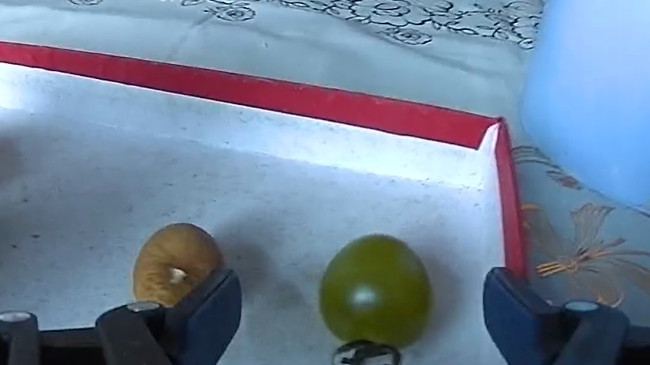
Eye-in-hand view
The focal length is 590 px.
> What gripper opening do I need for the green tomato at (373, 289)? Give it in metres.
0.032 m
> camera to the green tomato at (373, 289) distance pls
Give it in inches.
6.3 in
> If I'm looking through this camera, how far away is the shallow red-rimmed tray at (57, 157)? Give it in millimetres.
235 mm
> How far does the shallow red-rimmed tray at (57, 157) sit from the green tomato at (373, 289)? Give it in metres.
0.160 m
